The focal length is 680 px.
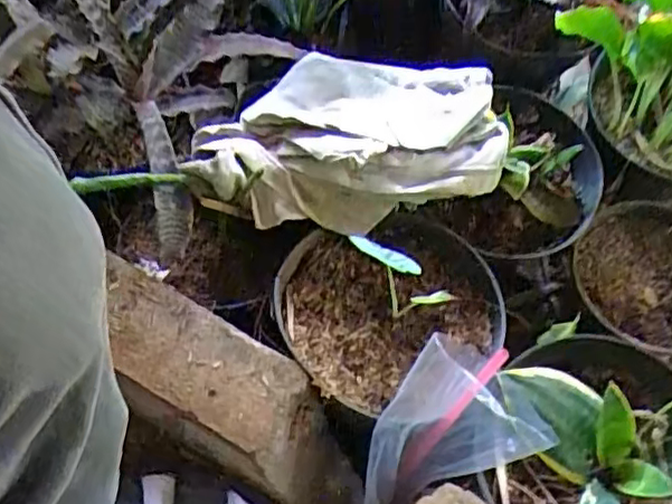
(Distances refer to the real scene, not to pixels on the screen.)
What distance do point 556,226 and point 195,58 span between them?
0.36 meters

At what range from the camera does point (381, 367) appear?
544 millimetres

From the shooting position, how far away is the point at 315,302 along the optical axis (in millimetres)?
564

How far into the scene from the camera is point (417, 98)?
0.60 metres

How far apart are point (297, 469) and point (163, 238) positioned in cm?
21.9

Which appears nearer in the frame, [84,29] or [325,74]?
[84,29]

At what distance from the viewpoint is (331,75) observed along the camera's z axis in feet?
2.04

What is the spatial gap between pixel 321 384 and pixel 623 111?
0.41 metres

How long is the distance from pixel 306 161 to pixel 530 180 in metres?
0.20

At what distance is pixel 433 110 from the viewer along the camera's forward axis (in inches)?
22.79

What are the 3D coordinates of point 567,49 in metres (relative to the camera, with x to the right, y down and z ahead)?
(0.215, -0.188, 0.628)

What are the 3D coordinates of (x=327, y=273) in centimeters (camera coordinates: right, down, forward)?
(-0.8, 1.8, 58.3)

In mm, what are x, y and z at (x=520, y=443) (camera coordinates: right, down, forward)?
(130, 134, 476)

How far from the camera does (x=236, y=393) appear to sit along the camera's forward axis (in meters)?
0.51

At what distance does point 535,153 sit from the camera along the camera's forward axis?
604 mm

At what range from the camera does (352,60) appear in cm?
65.0

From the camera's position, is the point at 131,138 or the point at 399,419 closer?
the point at 399,419

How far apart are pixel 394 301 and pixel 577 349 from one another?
0.15 metres

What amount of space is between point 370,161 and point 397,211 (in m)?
0.06

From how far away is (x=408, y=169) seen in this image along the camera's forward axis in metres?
0.56

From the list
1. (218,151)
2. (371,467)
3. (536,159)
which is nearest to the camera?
(371,467)

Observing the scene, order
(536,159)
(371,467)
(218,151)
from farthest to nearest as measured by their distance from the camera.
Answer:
1. (536,159)
2. (218,151)
3. (371,467)

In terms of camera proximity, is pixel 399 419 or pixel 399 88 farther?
pixel 399 88
